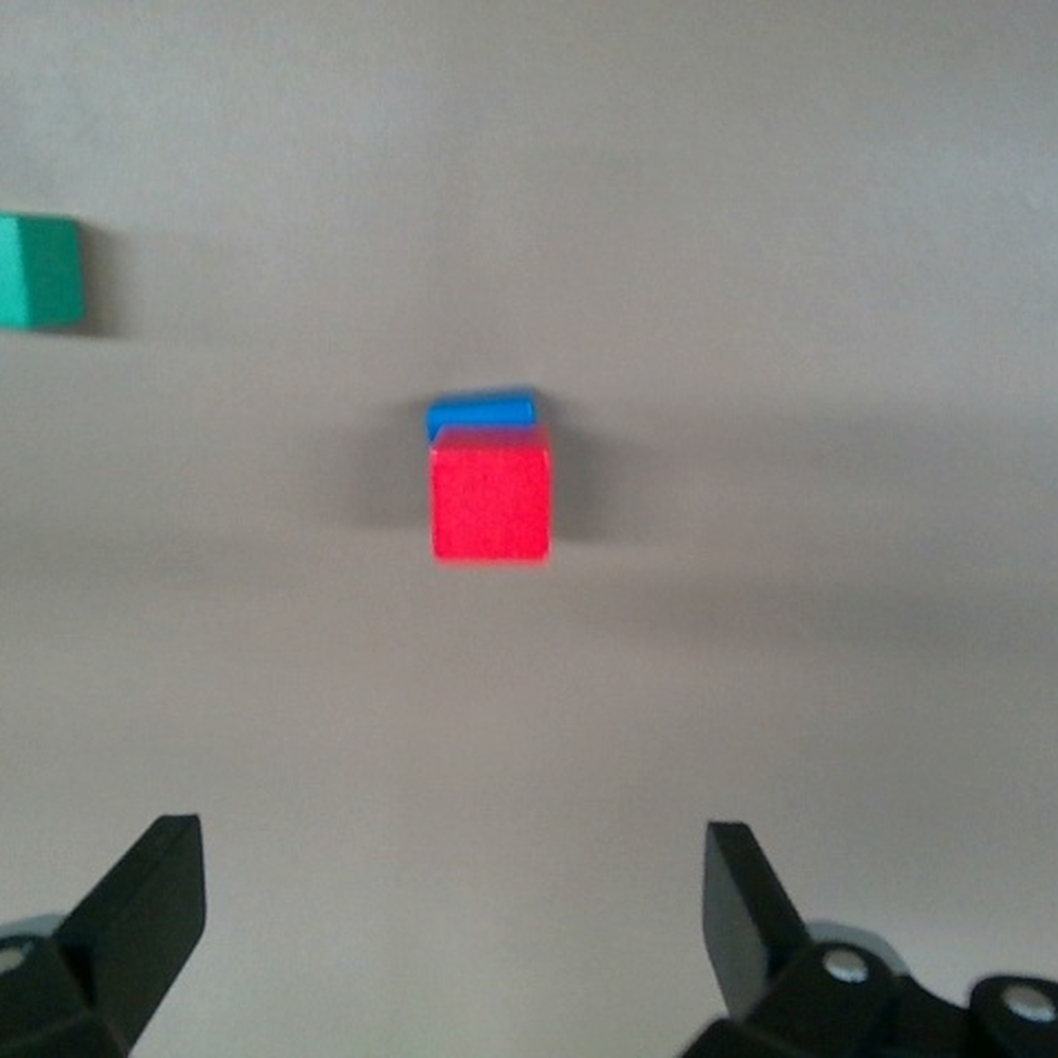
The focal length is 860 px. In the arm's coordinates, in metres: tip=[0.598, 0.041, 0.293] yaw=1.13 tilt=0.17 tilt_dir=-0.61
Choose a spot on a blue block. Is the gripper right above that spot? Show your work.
Blue block: pixel (486, 406)
Spot straight below the gripper: (500, 545)
Offset right in the picture: about -0.008 m
Offset up in the picture: about 0.047 m
Picture right, in the arm's axes = (cos(yaw), sin(yaw)) = (cos(1.13), sin(1.13)) = (0.427, 0.904)
Picture up, in the arm's axes = (-sin(yaw), cos(yaw)) = (-0.904, 0.427)
Move = offset right * picture right + offset up * picture up = -0.008 * (0.427, 0.904) + 0.047 * (-0.904, 0.427) = (-0.046, 0.013) m
New position = tip + move = (0.598, 0.041) + (-0.046, 0.013) = (0.552, 0.054) m
Distance to move = sqrt((-0.046)^2 + 0.013^2) = 0.048 m
Lined up (within 0.02 m)? 0.048 >= 0.02, so no
